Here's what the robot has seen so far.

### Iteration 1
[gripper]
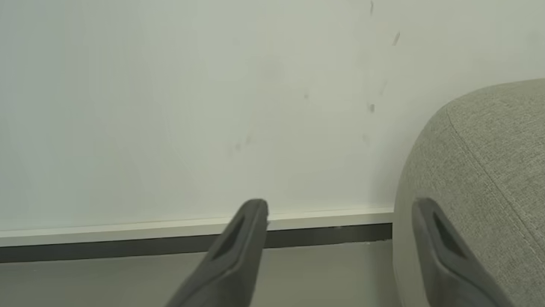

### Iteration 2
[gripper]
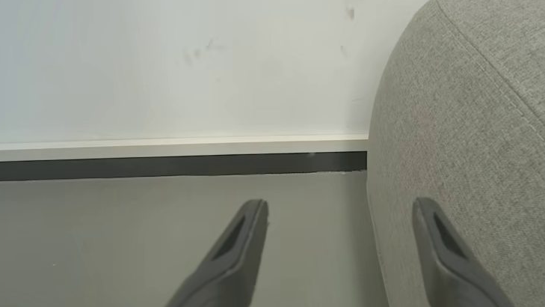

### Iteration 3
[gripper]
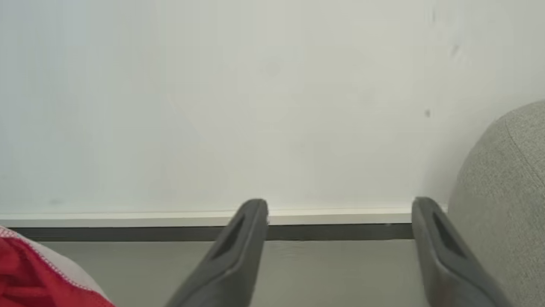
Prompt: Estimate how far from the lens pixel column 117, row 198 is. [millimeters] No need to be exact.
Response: 705 millimetres

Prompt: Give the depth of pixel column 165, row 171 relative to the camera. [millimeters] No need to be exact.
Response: 651 millimetres

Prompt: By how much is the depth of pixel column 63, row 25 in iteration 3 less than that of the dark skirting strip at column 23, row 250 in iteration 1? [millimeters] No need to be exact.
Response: 122 millimetres

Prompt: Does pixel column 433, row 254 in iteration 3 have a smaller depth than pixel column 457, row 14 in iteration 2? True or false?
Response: True

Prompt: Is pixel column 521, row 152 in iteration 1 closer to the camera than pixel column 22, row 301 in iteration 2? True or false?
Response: True

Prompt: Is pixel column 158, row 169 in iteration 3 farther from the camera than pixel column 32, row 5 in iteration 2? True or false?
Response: True

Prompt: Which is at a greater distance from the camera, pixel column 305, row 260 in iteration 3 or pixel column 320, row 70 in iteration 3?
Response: Pixel column 305, row 260 in iteration 3

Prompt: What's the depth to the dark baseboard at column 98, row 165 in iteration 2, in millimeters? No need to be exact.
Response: 611 millimetres

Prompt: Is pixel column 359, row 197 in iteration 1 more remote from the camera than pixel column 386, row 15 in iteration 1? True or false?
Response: True

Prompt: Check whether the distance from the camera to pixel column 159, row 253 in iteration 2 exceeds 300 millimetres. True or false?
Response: True

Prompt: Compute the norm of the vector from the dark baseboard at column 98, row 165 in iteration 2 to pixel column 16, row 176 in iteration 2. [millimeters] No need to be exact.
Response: 133 millimetres

